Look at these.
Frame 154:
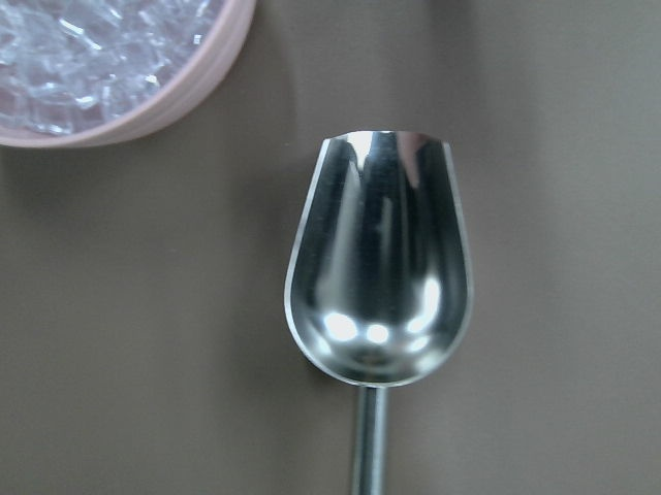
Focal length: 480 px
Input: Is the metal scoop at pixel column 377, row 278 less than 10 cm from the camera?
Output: nope
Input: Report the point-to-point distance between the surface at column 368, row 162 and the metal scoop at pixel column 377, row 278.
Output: roughly 7 cm
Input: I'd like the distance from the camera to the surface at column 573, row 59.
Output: roughly 28 cm
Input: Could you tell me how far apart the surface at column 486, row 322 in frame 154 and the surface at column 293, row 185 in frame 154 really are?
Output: roughly 14 cm
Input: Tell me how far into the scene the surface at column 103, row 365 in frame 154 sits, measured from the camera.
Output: roughly 32 cm
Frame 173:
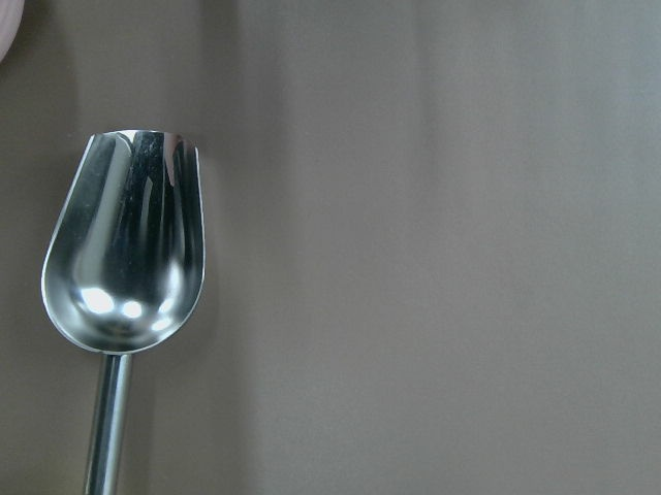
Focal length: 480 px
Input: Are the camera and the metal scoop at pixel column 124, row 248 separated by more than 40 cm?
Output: nope
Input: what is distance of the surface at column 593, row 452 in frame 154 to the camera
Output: roughly 28 cm
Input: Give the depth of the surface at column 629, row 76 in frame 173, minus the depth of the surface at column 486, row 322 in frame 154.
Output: 5 cm
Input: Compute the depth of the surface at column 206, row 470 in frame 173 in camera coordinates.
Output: roughly 33 cm
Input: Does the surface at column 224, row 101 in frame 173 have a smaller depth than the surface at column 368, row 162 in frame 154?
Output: nope
